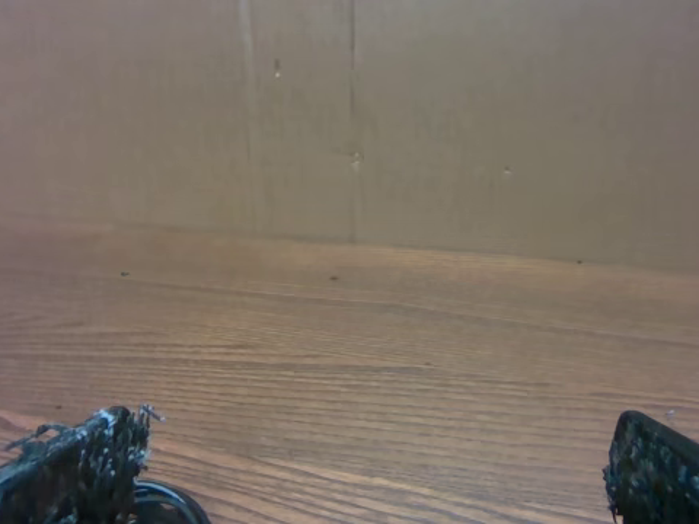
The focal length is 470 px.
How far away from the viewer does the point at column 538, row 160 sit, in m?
0.552 m

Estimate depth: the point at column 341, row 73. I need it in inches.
22.7 in

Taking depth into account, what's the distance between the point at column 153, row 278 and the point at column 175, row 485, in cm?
31.9 cm

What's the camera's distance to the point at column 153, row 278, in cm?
57.8 cm

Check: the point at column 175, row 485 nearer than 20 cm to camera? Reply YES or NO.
NO

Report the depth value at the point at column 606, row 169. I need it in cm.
53.4 cm

